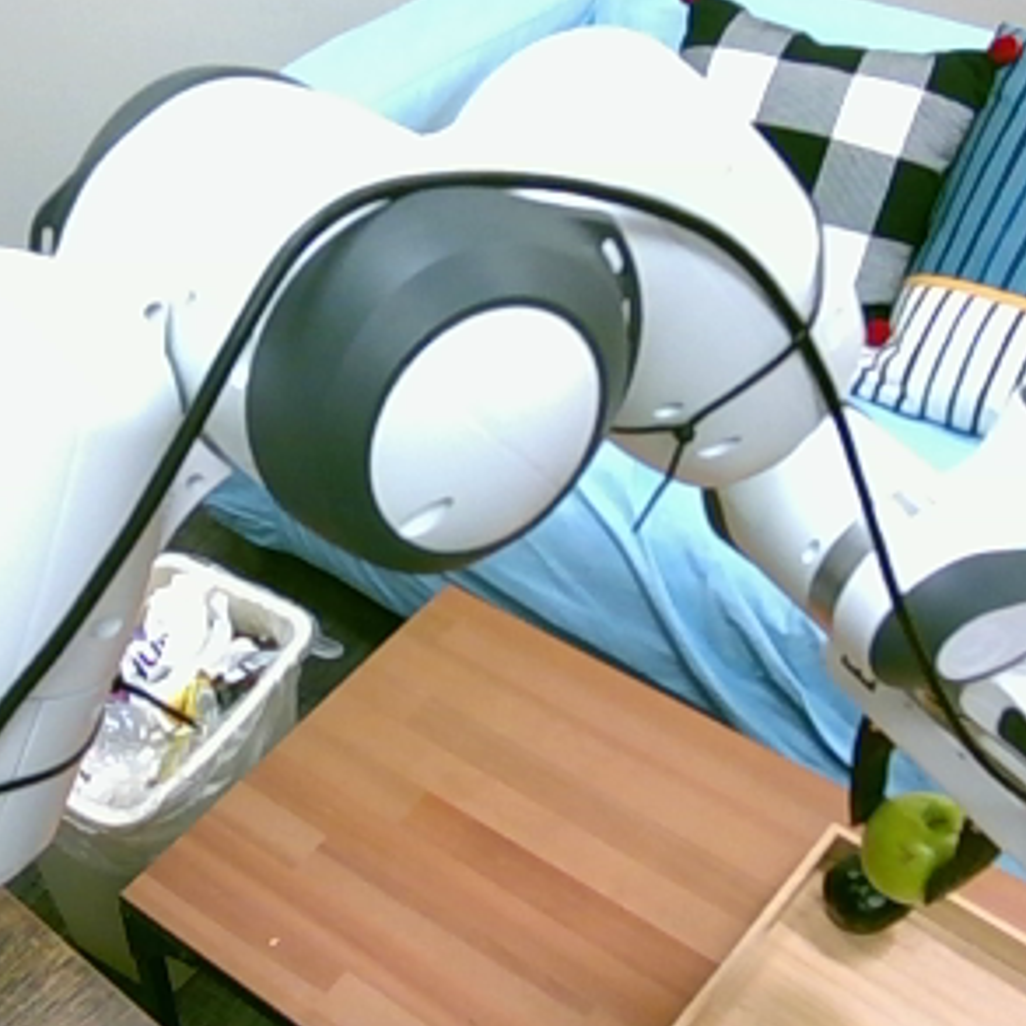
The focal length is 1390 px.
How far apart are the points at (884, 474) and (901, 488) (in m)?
0.01
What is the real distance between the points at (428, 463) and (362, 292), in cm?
4.7
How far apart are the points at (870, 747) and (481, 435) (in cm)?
61.9
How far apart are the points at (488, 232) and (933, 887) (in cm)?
65.8
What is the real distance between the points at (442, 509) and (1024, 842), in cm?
54.9
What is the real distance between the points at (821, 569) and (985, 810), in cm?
21.6
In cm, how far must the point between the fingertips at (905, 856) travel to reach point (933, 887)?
3.9
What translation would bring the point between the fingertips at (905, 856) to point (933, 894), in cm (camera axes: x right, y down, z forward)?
0.3, 1.9, -3.4
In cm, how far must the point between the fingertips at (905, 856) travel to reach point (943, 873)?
5.0
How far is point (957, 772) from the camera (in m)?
0.81
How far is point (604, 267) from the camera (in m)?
0.40
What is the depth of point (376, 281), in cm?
35.1
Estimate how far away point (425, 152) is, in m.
0.40
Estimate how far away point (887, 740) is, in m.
0.87
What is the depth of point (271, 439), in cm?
37.4
